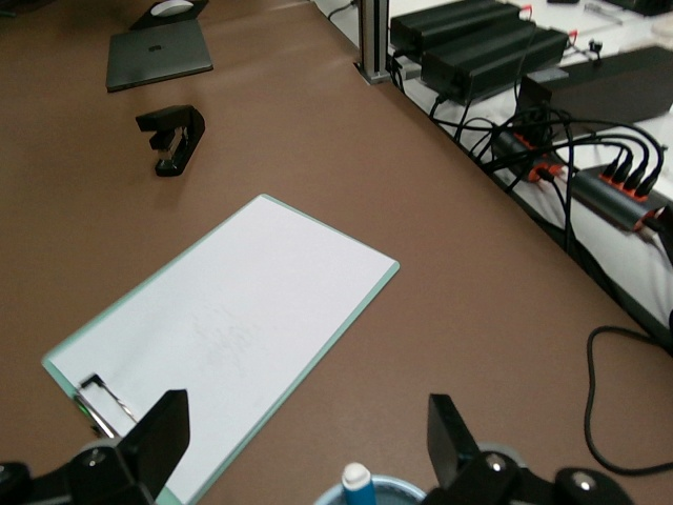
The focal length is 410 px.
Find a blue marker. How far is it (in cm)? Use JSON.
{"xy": [355, 479], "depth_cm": 20.2}
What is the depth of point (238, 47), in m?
0.909
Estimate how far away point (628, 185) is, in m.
0.466
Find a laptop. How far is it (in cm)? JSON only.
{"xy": [169, 52], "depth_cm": 89.0}
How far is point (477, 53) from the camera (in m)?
0.680
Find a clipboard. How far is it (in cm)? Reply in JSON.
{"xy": [235, 321], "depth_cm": 41.2}
